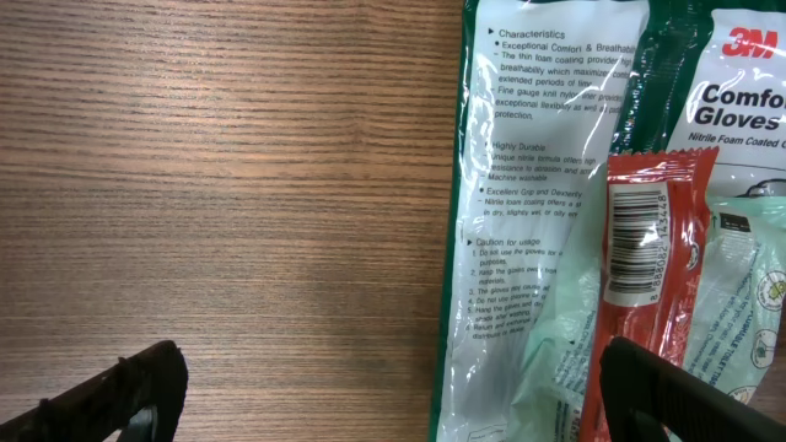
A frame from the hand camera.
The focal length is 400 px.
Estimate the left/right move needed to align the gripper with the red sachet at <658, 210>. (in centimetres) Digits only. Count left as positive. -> -6.6
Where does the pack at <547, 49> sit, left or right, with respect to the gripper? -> right
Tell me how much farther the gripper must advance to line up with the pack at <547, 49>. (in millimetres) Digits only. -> 62
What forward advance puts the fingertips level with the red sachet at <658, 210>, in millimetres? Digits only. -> 18
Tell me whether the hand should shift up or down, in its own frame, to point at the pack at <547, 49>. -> up
